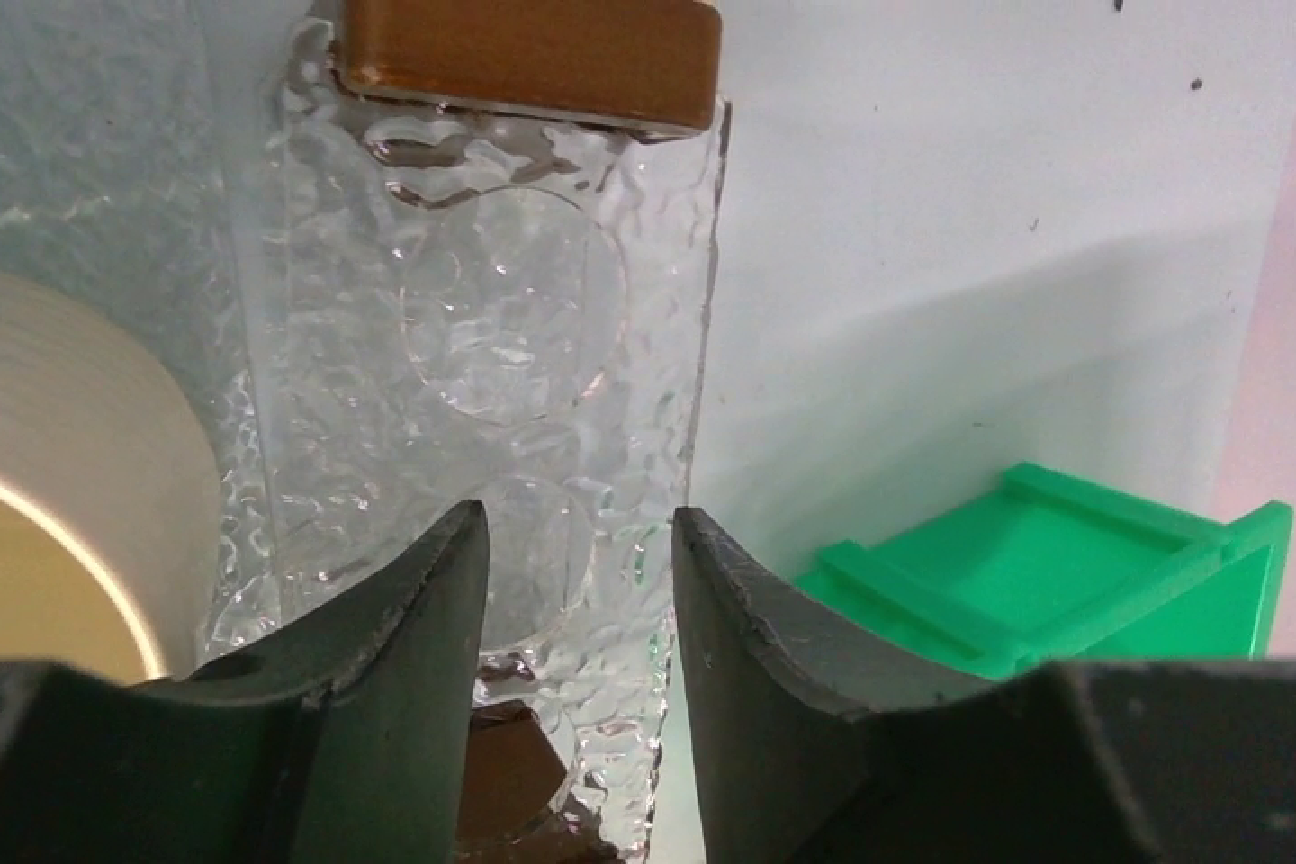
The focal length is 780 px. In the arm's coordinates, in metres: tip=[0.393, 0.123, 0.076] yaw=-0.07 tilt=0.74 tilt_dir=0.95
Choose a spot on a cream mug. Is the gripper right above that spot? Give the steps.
Cream mug: pixel (29, 558)
Going straight down, the gripper lands at: (471, 448)
Gap right in the image ~ -0.100 m
Gap up in the image ~ -0.010 m
Image right, in the arm's axes = (cos(yaw), sin(yaw)) = (cos(-0.07), sin(-0.07)) = (0.998, -0.070)
Image up, in the arm's axes = (-sin(yaw), cos(yaw)) = (0.070, 0.998)
Move = gap right * image right + gap up * image up = -0.100 * (0.998, -0.070) + (-0.010) * (0.070, 0.998) = (-0.101, -0.003) m
Goal = tip + move = (0.393, 0.123) + (-0.101, -0.003) = (0.292, 0.120) m
Distance to move = sqrt((-0.101)**2 + (-0.003)**2) = 0.101 m
Lined up (within 0.02 m)? 0.101 >= 0.02, so no
